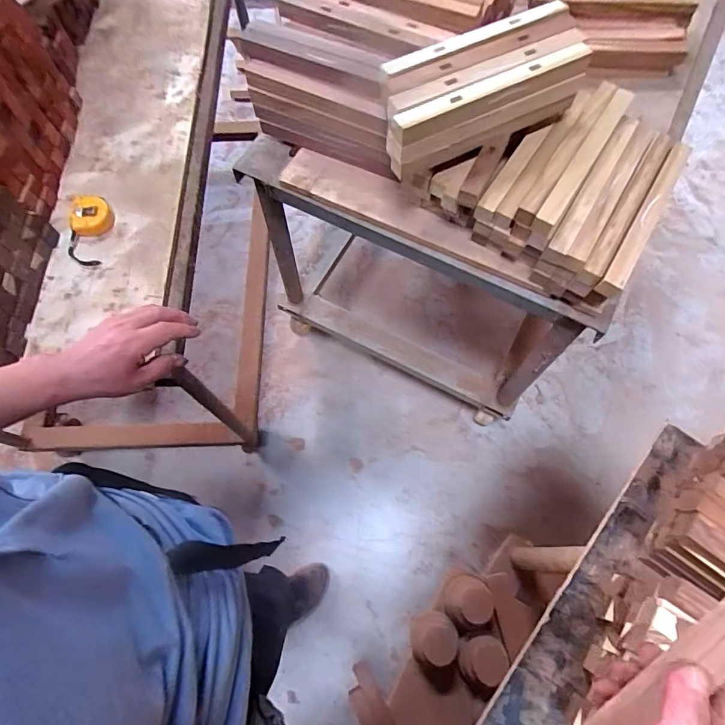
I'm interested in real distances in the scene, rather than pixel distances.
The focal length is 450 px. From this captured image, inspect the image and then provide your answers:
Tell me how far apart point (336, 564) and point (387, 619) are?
7.50 inches

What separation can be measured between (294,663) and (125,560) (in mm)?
1035

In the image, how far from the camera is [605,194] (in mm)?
722

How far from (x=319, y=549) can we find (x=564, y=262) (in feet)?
3.224

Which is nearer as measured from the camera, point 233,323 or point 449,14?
point 449,14

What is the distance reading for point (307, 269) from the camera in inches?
51.79

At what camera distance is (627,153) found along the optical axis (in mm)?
752

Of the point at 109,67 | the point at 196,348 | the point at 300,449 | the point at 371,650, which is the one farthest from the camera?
the point at 196,348

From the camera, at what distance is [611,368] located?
152.7cm

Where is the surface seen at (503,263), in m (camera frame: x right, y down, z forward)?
(0.245, -0.172, 0.783)

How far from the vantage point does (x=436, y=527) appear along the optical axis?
1.298m

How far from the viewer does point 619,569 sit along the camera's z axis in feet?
1.956

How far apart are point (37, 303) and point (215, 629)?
61.8cm

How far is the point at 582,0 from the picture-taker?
0.907m

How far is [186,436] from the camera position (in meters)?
1.202

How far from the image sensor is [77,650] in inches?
9.65

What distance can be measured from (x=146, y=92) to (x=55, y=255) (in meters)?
0.388

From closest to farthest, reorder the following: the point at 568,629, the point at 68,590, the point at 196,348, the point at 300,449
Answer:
the point at 68,590 → the point at 568,629 → the point at 300,449 → the point at 196,348

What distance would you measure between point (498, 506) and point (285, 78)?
118.4 centimetres

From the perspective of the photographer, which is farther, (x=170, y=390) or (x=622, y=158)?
(x=170, y=390)

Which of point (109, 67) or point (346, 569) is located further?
point (346, 569)

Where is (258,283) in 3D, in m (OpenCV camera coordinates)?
(-0.345, -0.261, 1.496)

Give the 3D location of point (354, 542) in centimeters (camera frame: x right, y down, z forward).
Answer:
(-2.1, 50.5, 127.0)
